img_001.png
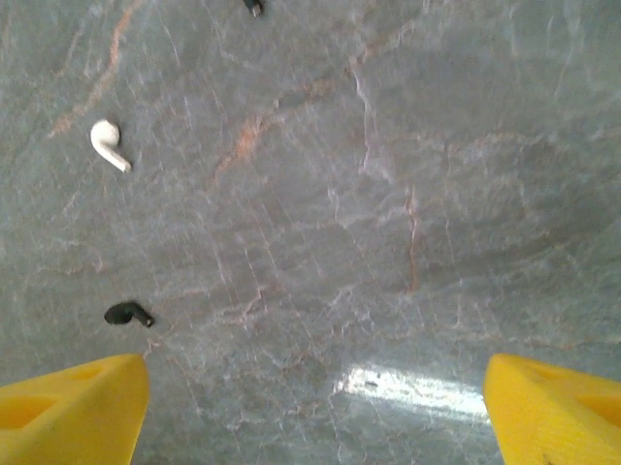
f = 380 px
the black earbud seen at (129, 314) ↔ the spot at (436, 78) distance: 8.9 inches
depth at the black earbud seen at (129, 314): 9.7 inches
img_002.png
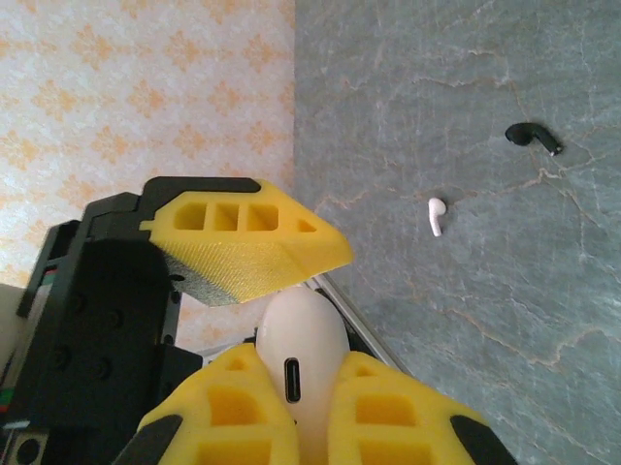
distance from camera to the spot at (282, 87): 26.6 inches
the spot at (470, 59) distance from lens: 10.5 inches
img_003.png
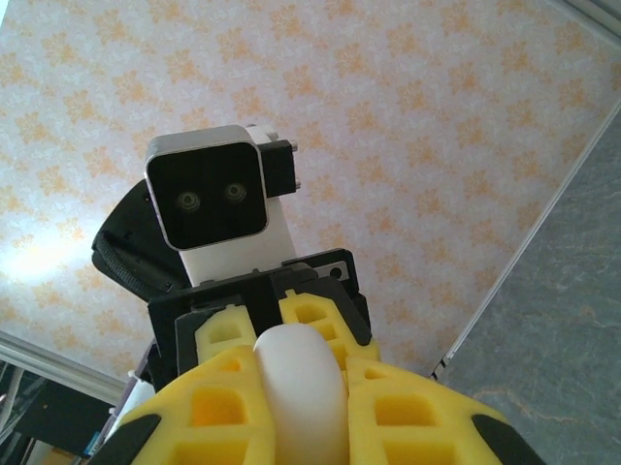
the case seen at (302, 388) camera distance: 2.8 inches
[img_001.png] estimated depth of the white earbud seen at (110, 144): 9.0 inches
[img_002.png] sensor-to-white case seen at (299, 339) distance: 3.2 inches
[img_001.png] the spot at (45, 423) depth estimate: 2.4 inches
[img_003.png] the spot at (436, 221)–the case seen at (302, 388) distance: 26.8 inches
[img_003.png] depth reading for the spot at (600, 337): 17.3 inches
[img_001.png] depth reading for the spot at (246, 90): 6.9 inches
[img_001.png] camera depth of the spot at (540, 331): 5.1 inches
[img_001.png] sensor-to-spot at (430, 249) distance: 5.7 inches
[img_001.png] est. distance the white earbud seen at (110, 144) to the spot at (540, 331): 9.4 inches
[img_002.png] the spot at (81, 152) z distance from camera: 23.4 inches
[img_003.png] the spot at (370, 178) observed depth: 27.1 inches
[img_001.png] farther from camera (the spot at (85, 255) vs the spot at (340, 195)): the spot at (85, 255)
